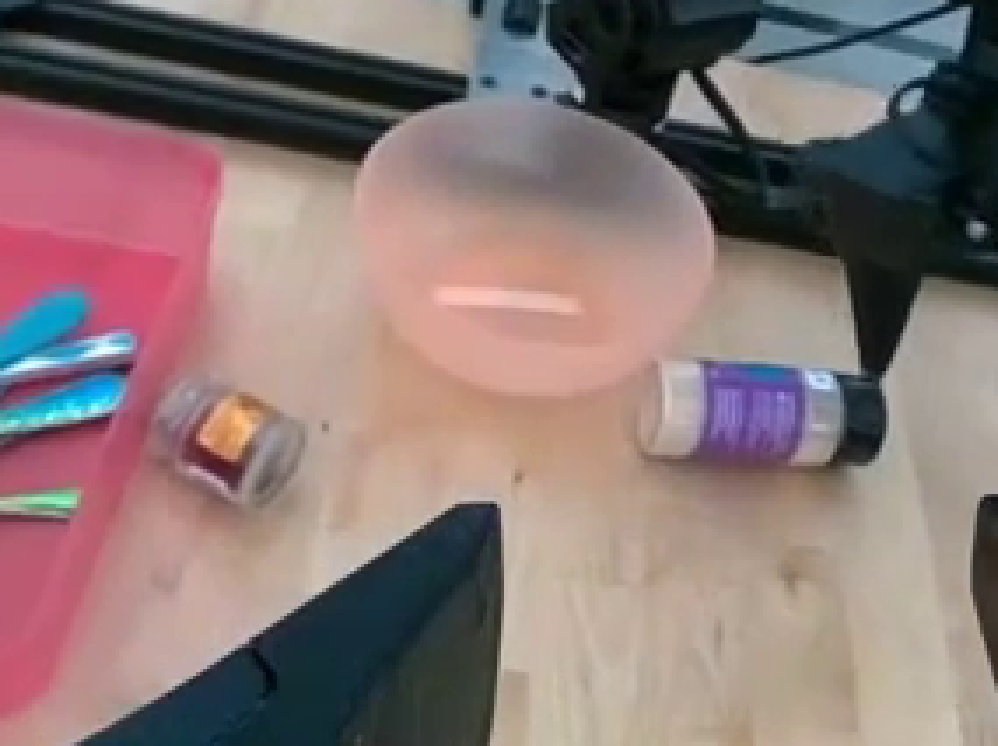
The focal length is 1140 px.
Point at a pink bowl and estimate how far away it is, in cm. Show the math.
Position in the image: (530, 239)
Edges: (399, 123), (652, 360)
Apparent size = √((652 − 399)² + (360 − 123)²) = 347 px
Physical size ≈ 17.2 cm
Distance = focal length × physical size ÷ apparent size = 1140 × 17.2 ÷ 347 = 56.5 cm
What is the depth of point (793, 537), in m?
0.529
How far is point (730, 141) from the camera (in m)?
0.688
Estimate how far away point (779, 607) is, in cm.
50.1
